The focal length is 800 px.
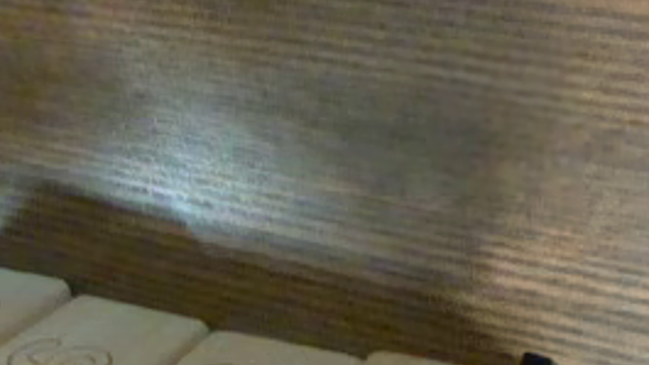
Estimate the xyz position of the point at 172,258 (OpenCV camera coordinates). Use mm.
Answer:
(-26, 13, 146)

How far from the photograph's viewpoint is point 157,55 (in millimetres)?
132

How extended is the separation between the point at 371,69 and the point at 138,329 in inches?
2.54

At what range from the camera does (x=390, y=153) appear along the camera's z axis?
0.119m

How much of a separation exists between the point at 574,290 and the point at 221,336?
0.209 ft

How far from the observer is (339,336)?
5.33 inches

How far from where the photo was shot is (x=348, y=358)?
0.135 metres

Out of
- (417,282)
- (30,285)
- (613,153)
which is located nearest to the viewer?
(613,153)

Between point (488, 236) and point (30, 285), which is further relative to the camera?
point (30, 285)

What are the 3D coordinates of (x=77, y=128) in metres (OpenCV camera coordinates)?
(-0.043, -0.010, 0.145)

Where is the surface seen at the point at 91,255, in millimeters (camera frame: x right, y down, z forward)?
(-42, 14, 154)

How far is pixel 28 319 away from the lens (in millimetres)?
148

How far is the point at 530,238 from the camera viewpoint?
0.374 ft

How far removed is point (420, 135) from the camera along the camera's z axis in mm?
116

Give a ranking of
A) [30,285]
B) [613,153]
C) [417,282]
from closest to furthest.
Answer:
[613,153]
[417,282]
[30,285]

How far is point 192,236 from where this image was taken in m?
0.142

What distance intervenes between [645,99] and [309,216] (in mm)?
56

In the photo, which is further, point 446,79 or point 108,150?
point 108,150

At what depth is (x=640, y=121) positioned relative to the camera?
0.101m

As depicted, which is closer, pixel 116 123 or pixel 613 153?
pixel 613 153

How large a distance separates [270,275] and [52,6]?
58mm
